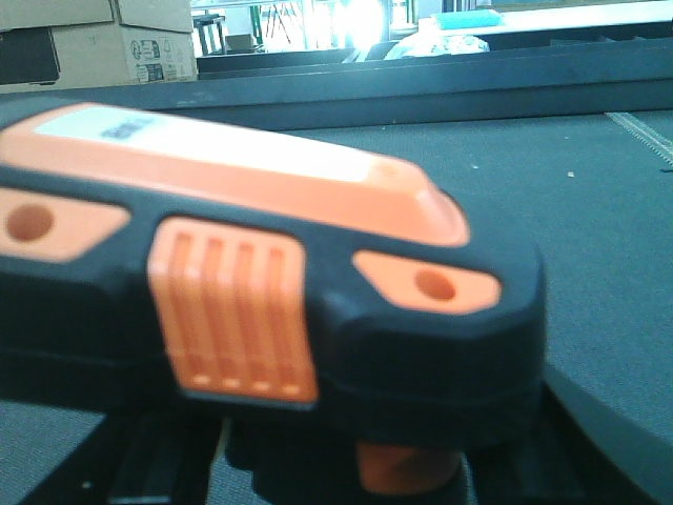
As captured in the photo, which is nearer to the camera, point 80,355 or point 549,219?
point 80,355

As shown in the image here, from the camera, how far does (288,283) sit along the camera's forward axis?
66 millimetres

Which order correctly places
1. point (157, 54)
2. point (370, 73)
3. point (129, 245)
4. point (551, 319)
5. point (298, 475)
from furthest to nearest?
point (157, 54) → point (370, 73) → point (551, 319) → point (298, 475) → point (129, 245)

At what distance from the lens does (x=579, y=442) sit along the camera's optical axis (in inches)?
2.93

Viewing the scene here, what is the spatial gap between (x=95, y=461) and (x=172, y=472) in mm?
12

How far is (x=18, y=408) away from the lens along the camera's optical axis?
1.017 ft

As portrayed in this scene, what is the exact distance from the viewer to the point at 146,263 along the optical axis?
6.4cm

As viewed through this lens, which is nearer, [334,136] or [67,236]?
[67,236]

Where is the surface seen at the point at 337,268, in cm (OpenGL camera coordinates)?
(0.0, -0.4, -6.8)

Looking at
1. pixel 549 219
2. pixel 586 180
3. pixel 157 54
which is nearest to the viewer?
pixel 549 219

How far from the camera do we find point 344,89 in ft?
2.422

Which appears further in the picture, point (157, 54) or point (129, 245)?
point (157, 54)

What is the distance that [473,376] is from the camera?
6.6cm

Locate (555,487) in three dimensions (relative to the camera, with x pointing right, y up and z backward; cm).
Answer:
(3.2, -3.7, -7.7)

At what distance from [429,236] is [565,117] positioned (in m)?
0.715

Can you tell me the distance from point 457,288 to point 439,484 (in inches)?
1.78

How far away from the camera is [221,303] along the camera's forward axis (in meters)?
0.065

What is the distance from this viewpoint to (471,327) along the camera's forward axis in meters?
0.063

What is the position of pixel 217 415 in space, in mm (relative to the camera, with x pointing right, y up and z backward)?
(-17, -25, -74)

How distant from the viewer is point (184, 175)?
2.99 inches

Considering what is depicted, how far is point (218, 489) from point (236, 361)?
21.1cm

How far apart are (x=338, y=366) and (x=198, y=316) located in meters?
0.019
